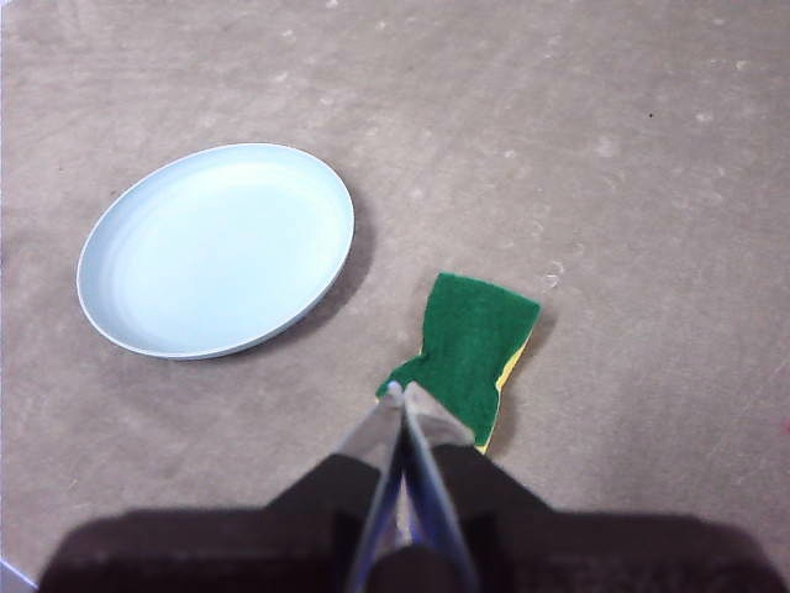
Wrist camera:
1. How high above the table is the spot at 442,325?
approximately 3.1 cm
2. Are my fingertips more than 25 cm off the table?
no
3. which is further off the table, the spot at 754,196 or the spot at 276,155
the spot at 276,155
